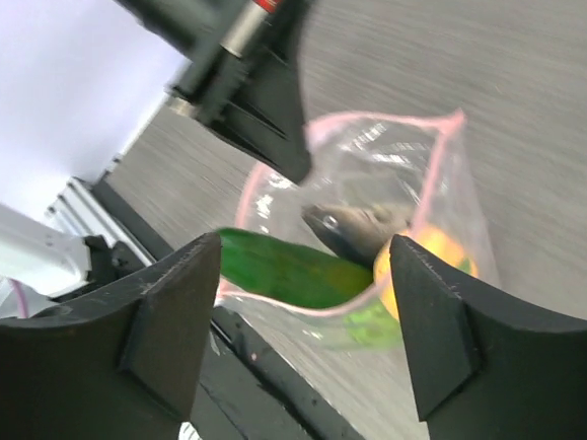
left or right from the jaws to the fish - Right.
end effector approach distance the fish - 108 mm.
